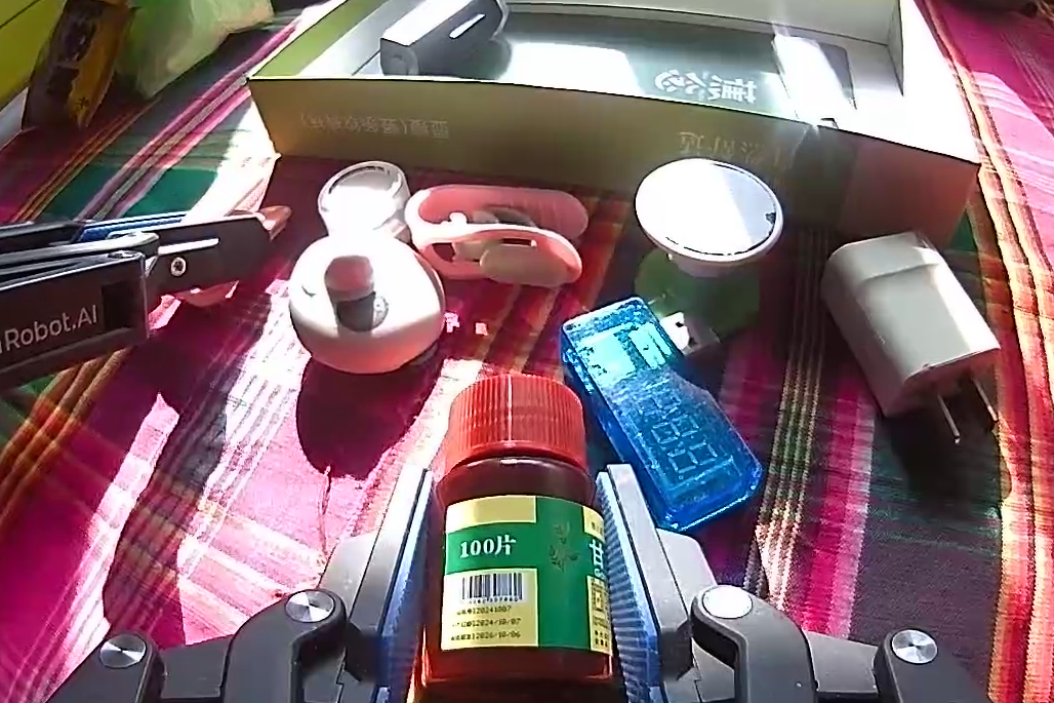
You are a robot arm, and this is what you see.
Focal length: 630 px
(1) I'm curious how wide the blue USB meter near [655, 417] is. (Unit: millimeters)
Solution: 22 mm.
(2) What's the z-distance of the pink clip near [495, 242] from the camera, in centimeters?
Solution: 16.1 cm.
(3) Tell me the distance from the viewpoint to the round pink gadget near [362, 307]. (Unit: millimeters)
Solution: 148 mm.
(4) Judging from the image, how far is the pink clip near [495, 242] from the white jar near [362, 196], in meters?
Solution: 0.047 m.
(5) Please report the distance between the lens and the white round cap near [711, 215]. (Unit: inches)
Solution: 5.3 in.
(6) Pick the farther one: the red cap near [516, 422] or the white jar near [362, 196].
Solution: The white jar.
